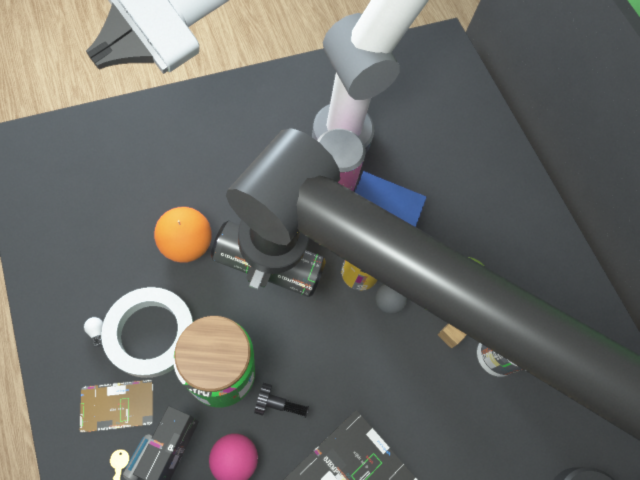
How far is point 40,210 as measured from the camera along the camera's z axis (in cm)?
77.1

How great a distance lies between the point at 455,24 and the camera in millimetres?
979

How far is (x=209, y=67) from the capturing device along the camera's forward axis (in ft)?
5.519

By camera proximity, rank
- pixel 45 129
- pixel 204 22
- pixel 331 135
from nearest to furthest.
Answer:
1. pixel 331 135
2. pixel 45 129
3. pixel 204 22

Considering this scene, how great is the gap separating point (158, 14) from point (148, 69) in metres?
1.243

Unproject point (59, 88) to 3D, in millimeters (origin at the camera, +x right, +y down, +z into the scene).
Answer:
(-760, -442, 1603)

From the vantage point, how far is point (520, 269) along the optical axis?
0.807m

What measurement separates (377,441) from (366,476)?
1.69 inches

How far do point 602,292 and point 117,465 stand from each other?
2.295 ft

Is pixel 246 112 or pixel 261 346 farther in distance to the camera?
pixel 246 112

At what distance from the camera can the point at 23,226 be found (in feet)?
2.492

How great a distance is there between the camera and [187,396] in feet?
2.280

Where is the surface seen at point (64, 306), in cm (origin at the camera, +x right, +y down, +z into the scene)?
(-33.6, 8.8, 72.3)

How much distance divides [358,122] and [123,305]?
0.405 metres

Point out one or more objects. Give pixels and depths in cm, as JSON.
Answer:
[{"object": "cube", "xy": [451, 335], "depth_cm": 73.2}, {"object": "card", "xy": [116, 406], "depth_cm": 68.2}]

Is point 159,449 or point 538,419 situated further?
point 538,419

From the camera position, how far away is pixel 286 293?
75.9 centimetres

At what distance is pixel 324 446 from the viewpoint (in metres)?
0.678
